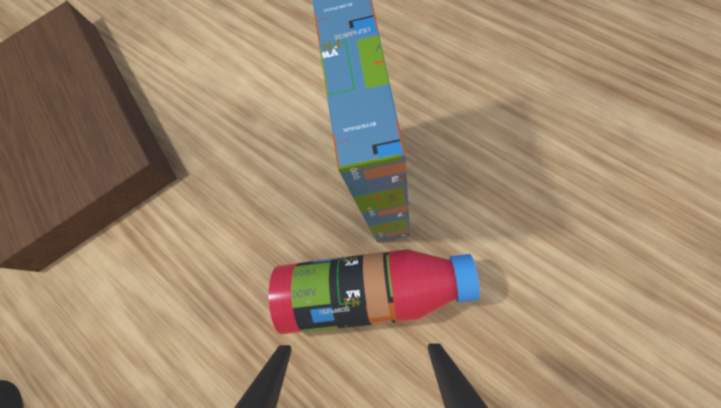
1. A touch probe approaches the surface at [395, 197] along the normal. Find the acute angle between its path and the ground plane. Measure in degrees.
Around 0°
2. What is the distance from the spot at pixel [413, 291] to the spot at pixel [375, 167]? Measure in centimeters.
Around 10.7 cm
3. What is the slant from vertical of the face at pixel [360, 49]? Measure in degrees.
Around 90°
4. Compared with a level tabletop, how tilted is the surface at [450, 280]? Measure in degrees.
Around 23°
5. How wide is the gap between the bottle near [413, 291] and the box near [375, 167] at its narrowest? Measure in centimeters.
Around 1.2 cm
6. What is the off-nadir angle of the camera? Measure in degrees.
Around 19°
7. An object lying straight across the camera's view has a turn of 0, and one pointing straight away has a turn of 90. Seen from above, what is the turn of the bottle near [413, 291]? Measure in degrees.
Around 6°
